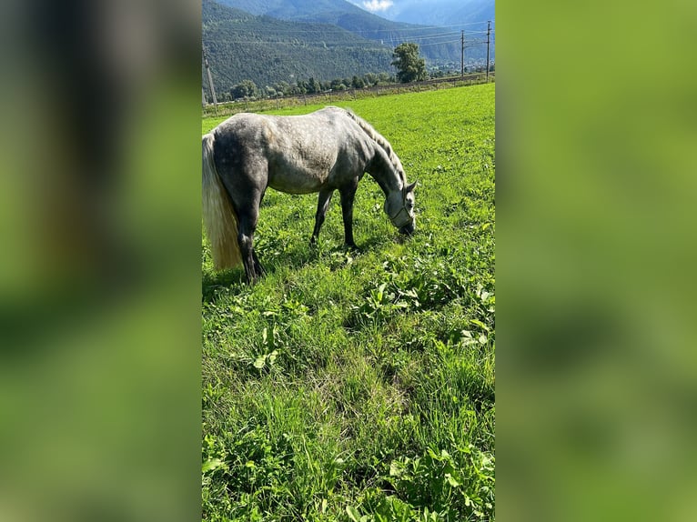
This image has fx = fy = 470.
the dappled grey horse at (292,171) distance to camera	180 inches
